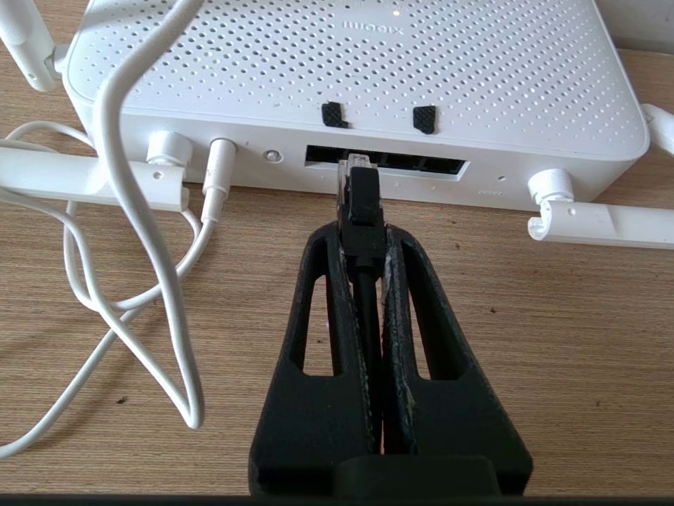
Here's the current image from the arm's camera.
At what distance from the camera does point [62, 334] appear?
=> Looks like 13.3 cm.
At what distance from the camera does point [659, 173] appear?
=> Looks like 19.8 cm.
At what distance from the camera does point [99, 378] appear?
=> Looks like 12.9 cm.
